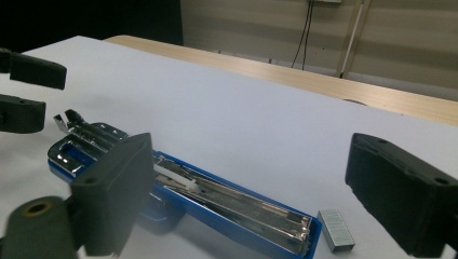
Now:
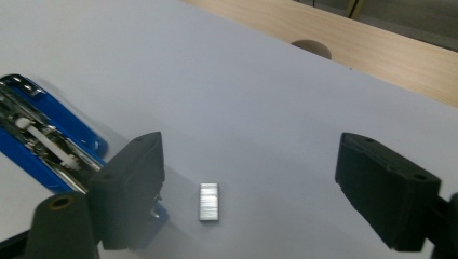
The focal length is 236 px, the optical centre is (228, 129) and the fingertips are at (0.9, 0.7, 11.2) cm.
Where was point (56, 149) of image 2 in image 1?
[176, 176]
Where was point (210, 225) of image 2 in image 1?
[343, 254]
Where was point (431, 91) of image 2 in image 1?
out of view
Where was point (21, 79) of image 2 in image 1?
[105, 126]
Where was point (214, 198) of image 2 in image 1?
[340, 222]
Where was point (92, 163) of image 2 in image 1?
[219, 185]
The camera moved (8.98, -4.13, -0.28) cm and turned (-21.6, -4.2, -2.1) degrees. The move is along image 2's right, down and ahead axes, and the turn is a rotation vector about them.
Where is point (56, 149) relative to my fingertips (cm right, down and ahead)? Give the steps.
In image 1: (176, 176)
Lens distortion: small
Without the rotation = (176, 176) rotated by (21.6, 4.2, 2.1) degrees = (194, 84)
Disparity in x = 194 - 56 = 138 px
Pixels from centre = 194 - 228 = -34 px
Depth = (focal length * move right - pixels from centre * move ahead) / disparity = (236 * 8.98 - (-34) * (-0.28)) / 138 = (2119.28 - 9.52) / 138 = 2109.76 / 138 = 15.3 cm
Right of the camera = (x - centre x) * depth / focal length = (56 - 228) * 15.3 / 236 = -11.2 cm
Down from the camera = (y - centre y) * depth / focal length = (149 - 129) * 15.3 / 236 = 1.3 cm
Offset = (right, down, depth) - fingertips = (-11.2, 1.3, 15.3) - (0.9, 0.7, 11.2) = (-12.1, 0.6, 4.1) cm
Is that point where the fingertips would close? no
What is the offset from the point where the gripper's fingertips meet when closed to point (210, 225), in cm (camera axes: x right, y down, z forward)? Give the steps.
In image 1: (343, 254)
Lens distortion: small
Without the rotation = (343, 254) rotated by (21.6, 4.2, 2.1) degrees = (347, 161)
Disparity in x = 347 - 210 = 137 px
Pixels from centre = 347 - 228 = 119 px
Depth = (focal length * move right - pixels from centre * move ahead) / disparity = (236 * 8.98 - 119 * (-0.28)) / 137 = (2119.28 - (-33.32)) / 137 = 2152.6 / 137 = 15.7 cm
Right of the camera = (x - centre x) * depth / focal length = (210 - 228) * 15.7 / 236 = -1.2 cm
Down from the camera = (y - centre y) * depth / focal length = (225 - 129) * 15.7 / 236 = 6.4 cm
Offset = (right, down, depth) - fingertips = (-1.2, 6.4, 15.7) - (0.9, 0.7, 11.2) = (-2.1, 5.7, 4.5) cm
Is that point where the fingertips would close? no
